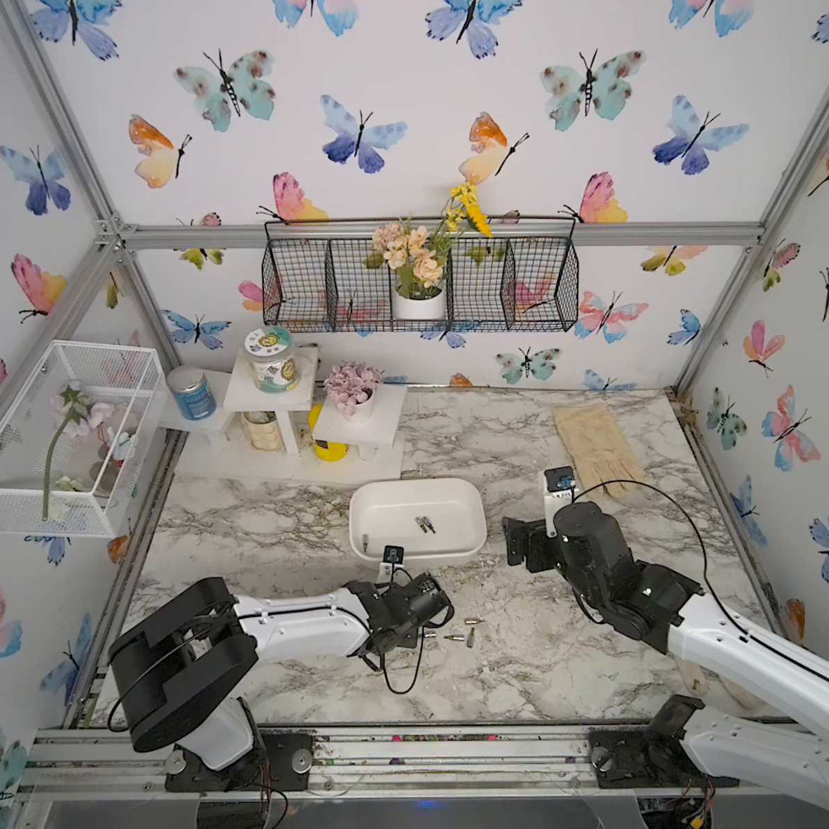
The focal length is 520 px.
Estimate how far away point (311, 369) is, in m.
0.953
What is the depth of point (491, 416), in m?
1.189
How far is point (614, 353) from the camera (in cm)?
117.1
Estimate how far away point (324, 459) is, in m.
1.083
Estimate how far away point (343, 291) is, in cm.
103.0
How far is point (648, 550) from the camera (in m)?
0.974
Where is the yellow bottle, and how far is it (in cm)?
(327, 450), 105.1 cm
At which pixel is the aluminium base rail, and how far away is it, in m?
(87, 765), 0.764 m
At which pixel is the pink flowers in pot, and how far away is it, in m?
(351, 387), 0.883 m
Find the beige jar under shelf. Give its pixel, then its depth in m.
(262, 429), 1.049 m
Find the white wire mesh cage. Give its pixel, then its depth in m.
(80, 443), 0.766 m
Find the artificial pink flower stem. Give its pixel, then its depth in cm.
(73, 405), 75.8 cm
